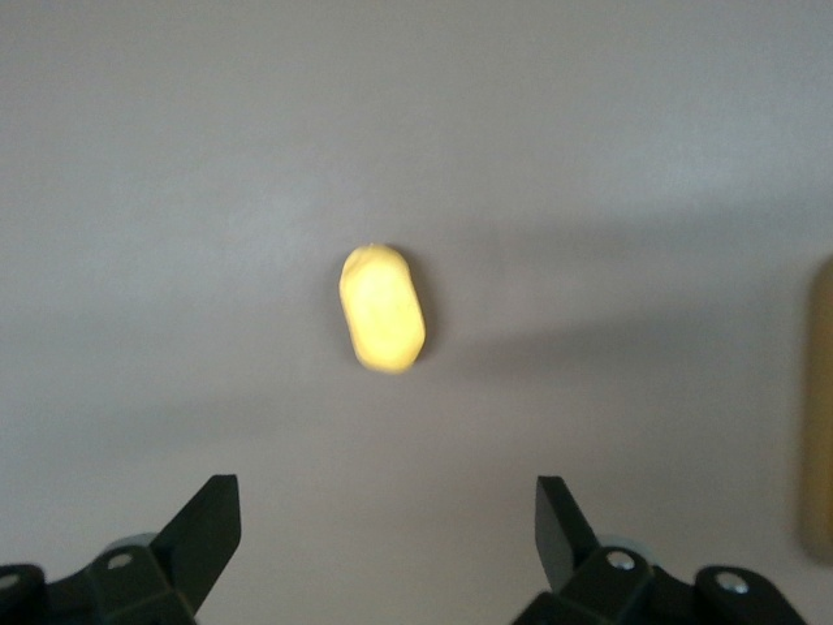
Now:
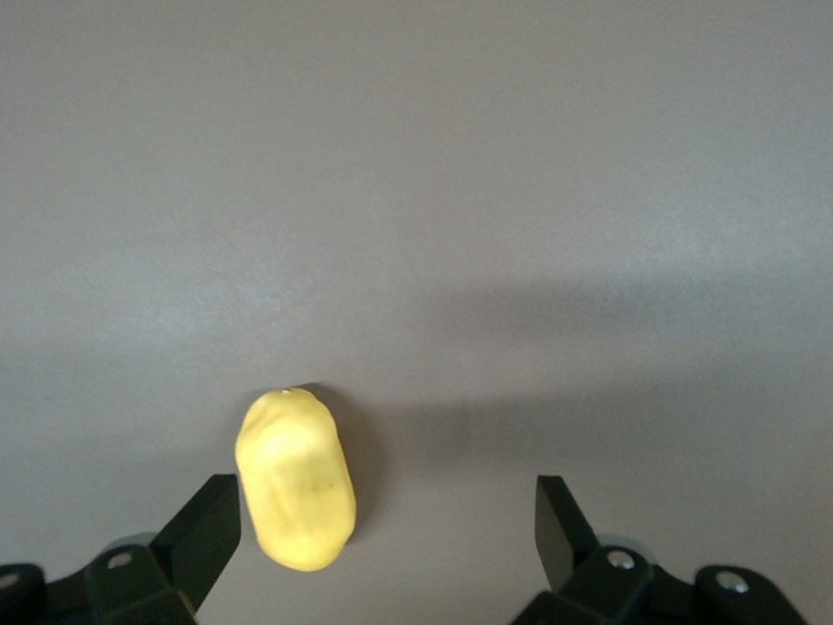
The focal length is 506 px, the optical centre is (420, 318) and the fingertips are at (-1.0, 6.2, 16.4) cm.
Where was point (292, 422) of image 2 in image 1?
[379, 262]
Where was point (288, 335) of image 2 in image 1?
[368, 209]
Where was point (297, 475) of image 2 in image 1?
[385, 300]
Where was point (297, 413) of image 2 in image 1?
[382, 256]
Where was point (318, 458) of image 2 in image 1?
[398, 287]
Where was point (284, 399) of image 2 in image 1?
[371, 248]
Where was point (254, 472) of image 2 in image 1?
[354, 297]
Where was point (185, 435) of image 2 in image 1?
[297, 287]
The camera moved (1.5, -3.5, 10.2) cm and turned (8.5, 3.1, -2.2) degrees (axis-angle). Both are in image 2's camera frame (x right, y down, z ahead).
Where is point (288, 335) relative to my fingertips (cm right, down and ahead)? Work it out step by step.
Same point in image 1: (368, 209)
Lens distortion: small
Corrected for the turn = (368, 209) rotated by (-8.5, -3.1, 2.2) degrees = (344, 283)
Shift in x = 344 - 288 = 56 px
Pixels from centre = 344 - 420 = -76 px
Depth = (focal length * move right - pixels from centre * move ahead) / shift = (506 * 1.5 - (-76) * 10.2) / 56 = (759 - (-775.2)) / 56 = 1534.2 / 56 = 27.4 cm
Right of the camera = (x - centre x) * depth / focal length = (288 - 420) * 27.4 / 506 = -7.1 cm
Down from the camera = (y - centre y) * depth / focal length = (335 - 318) * 27.4 / 506 = 0.9 cm
Offset = (right, down, depth) - fingertips = (-7.1, 0.9, 27.4) - (-1.0, 6.2, 16.4) = (-6.1, -5.3, 11.0) cm
If I closed now, would that point be between the fingertips? no
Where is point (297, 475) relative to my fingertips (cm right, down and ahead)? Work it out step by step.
Same point in image 1: (385, 300)
Lens distortion: small
Corrected for the turn = (385, 300) rotated by (-8.5, -3.1, 2.2) degrees = (356, 374)
Shift in y = 374 - 475 = -101 px
Pixels from centre = 374 - 318 = 56 px
Depth = (focal length * move down - pixels from centre * move ahead) / shift = (506 * (-3.5) - 56 * 10.2) / (-101) = (-1771 - 571.2) / (-101) = -2342.2 / (-101) = 23.2 cm
Right of the camera = (x - centre x) * depth / focal length = (297 - 420) * 23.2 / 506 = -5.6 cm
Down from the camera = (y - centre y) * depth / focal length = (475 - 318) * 23.2 / 506 = 7.2 cm
Offset = (right, down, depth) - fingertips = (-5.6, 7.2, 23.2) - (-1.0, 6.2, 16.4) = (-4.6, 1.0, 6.8) cm
If I closed now, would that point be between the fingertips? no
